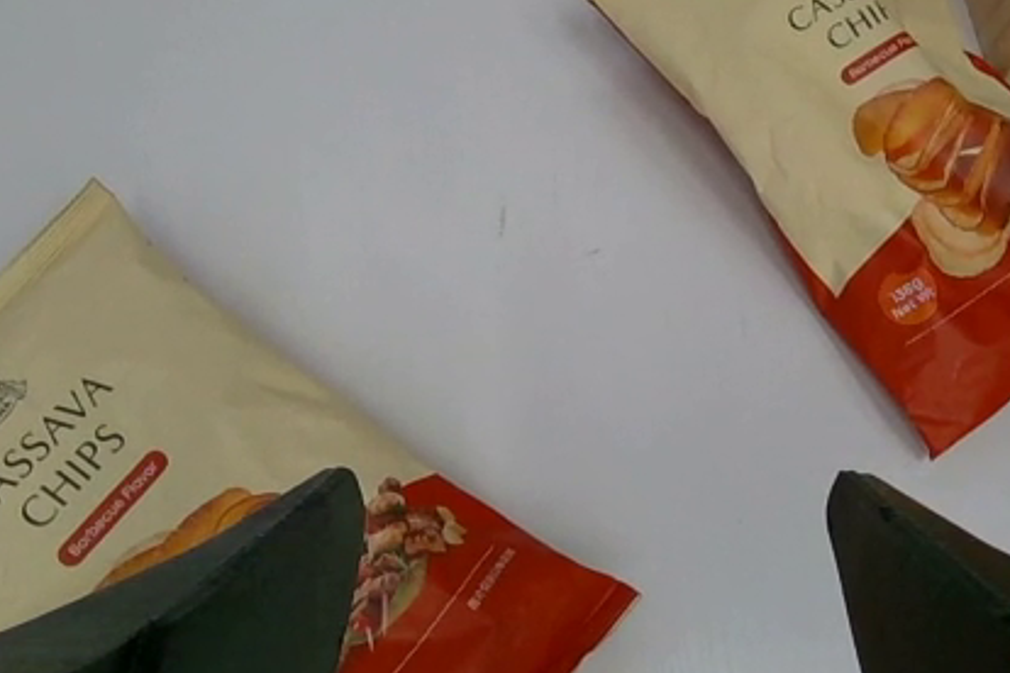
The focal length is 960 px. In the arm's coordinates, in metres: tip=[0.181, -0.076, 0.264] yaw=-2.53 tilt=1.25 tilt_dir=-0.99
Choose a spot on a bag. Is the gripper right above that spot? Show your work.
Bag: pixel (972, 247)
Spot straight below the gripper: (548, 649)
Offset right in the image ≈ 0.185 m
Offset up in the image ≈ 0.180 m
Image right, in the arm's axes = (cos(yaw), sin(yaw)) = (cos(-2.53), sin(-2.53)) = (-0.819, -0.574)
Image up, in the arm's axes = (-sin(yaw), cos(yaw)) = (0.574, -0.819)
Move = offset right × image right + offset up × image up = 0.185 × (-0.819, -0.574) + 0.180 × (0.574, -0.819) = (-0.048, -0.254) m
New position = tip + move = (0.181, -0.076) + (-0.048, -0.254) = (0.133, -0.330) m
Length of the move = √((-0.048)² + (-0.254)²) = 0.258 m
Lined up (within 0.02 m)? 0.258 ≥ 0.02, so no
